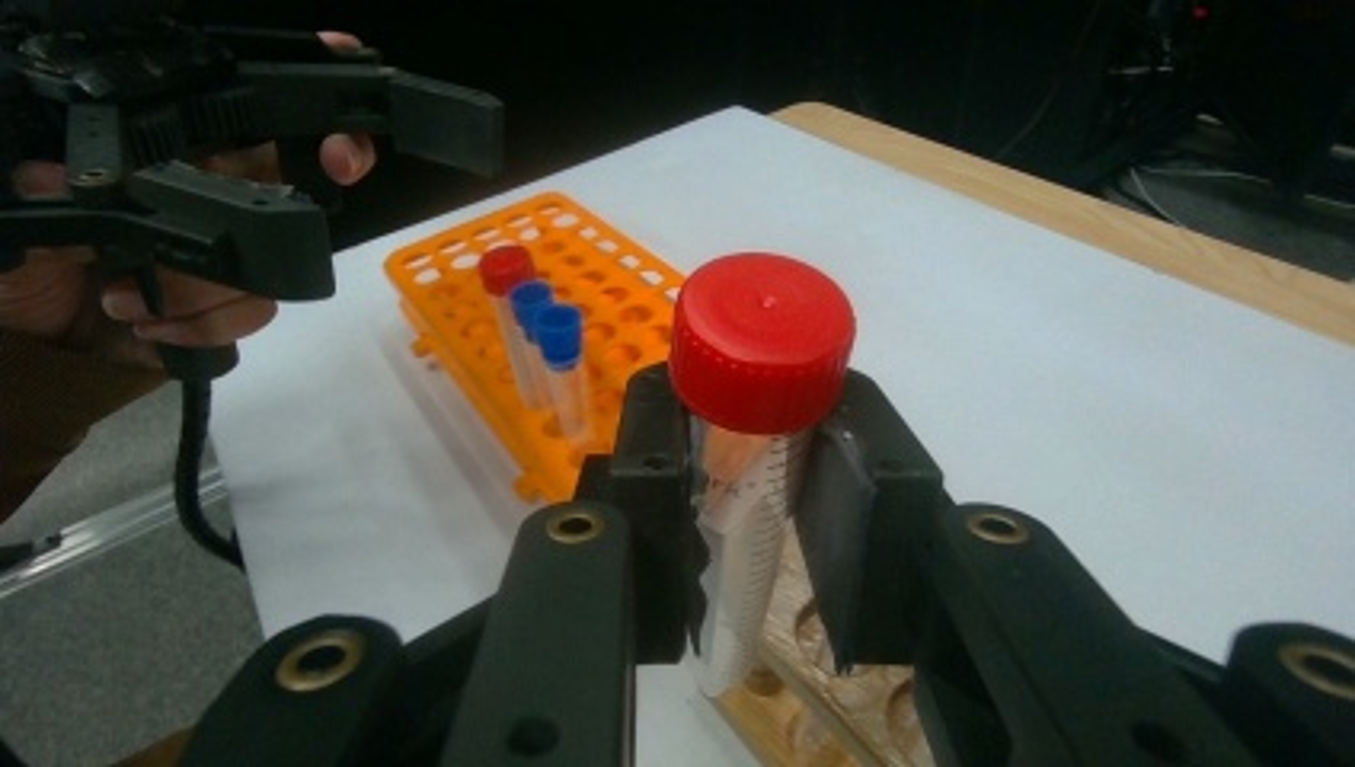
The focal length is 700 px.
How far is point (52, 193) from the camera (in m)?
0.17
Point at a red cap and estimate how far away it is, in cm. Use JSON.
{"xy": [765, 321], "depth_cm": 6.5}
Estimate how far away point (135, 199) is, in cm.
15.2
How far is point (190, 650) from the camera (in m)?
1.05
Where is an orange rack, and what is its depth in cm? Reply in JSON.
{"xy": [608, 279], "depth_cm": 37.8}
